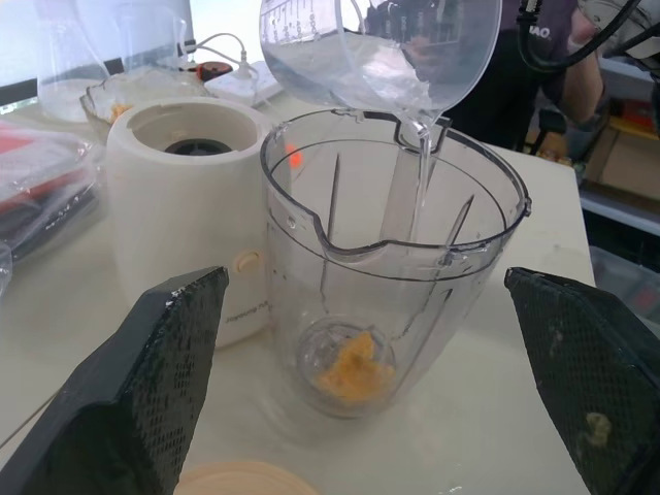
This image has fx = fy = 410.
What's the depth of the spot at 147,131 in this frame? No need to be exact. 27 centimeters.
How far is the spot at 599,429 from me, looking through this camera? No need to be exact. 7 centimeters.
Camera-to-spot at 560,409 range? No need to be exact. 8 centimeters.
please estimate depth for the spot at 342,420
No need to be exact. 28 centimeters.
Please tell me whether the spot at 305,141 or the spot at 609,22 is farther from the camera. The spot at 609,22.
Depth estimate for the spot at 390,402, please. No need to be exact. 28 centimeters.
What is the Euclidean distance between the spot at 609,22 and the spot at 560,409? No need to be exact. 31 centimeters.
